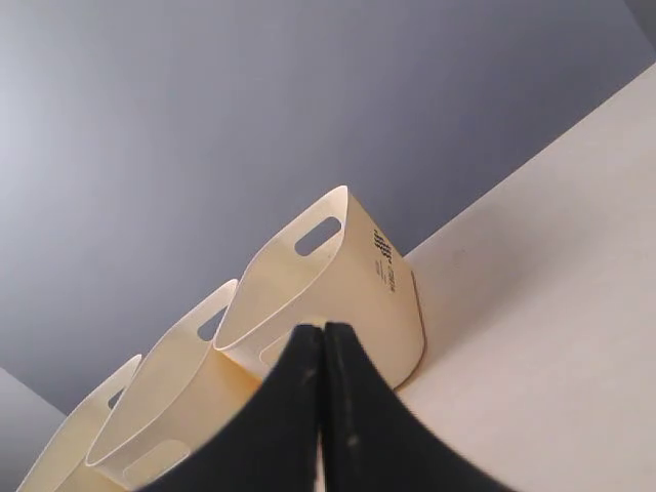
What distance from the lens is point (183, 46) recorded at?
88.8 centimetres

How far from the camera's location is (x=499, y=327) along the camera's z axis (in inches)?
17.93

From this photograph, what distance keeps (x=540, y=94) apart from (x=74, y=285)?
39.39 inches

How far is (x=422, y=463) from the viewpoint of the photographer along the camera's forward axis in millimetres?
65

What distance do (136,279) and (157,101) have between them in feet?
1.243

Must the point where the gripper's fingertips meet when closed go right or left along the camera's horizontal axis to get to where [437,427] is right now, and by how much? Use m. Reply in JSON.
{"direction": "right", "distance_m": 0.092}

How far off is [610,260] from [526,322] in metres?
0.085

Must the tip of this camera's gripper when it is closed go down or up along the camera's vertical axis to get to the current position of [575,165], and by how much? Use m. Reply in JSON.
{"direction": "up", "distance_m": 0.098}

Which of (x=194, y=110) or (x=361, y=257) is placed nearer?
(x=361, y=257)

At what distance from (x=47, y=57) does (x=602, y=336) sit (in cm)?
94.9

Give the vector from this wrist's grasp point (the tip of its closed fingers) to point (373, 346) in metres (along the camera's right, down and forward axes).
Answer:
(0.045, 0.083, 0.354)

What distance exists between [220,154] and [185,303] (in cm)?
34.7

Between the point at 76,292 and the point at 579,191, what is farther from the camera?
the point at 76,292

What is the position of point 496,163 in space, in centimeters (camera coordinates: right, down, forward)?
(32.3, -11.6, 96.1)

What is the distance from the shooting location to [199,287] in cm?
107.4

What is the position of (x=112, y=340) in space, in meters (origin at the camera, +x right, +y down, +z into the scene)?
(-0.476, 0.259, 1.131)

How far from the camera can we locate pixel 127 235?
1.030 meters

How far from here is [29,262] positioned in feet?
3.470

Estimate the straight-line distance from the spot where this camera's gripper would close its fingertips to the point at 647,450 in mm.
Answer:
266

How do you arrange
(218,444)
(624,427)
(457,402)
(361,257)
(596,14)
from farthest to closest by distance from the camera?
(596,14)
(361,257)
(457,402)
(624,427)
(218,444)

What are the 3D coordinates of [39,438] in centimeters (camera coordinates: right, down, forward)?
(-71.1, 53.0, 126.3)

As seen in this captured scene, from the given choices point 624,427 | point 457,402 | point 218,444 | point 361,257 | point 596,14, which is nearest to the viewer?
point 218,444

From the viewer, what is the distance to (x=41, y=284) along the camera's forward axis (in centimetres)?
107.8

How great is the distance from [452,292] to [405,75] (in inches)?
19.35

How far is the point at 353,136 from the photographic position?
948 millimetres

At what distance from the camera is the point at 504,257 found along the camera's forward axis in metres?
0.533

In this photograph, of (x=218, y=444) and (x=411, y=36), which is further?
(x=411, y=36)
